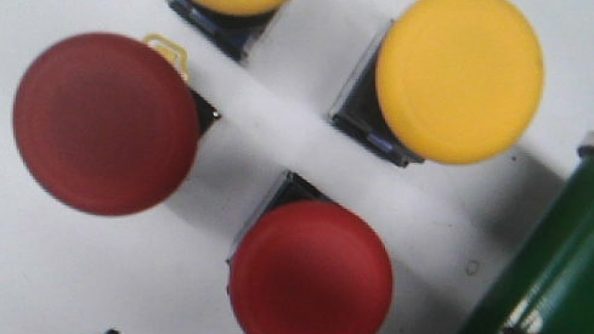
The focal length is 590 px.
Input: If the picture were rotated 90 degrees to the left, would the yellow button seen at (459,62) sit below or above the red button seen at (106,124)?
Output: above
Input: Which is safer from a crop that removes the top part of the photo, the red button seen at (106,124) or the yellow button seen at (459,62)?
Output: the red button
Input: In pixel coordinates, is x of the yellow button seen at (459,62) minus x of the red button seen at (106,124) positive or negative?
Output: positive
